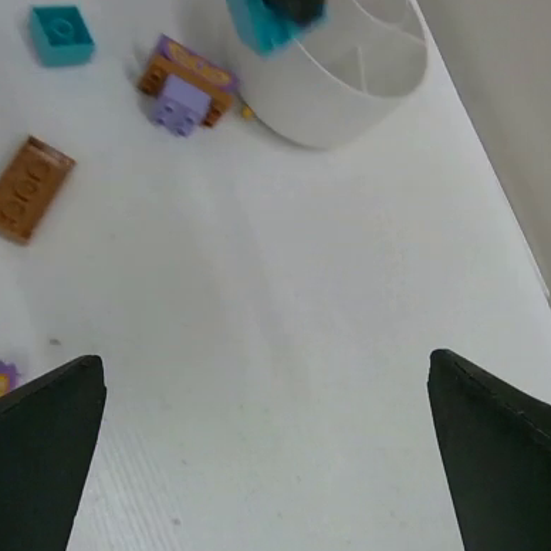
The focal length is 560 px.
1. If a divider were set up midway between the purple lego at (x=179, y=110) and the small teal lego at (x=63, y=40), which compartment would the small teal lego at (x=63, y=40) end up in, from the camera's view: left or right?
Left
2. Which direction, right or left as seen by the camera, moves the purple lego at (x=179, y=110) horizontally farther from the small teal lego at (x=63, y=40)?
Right
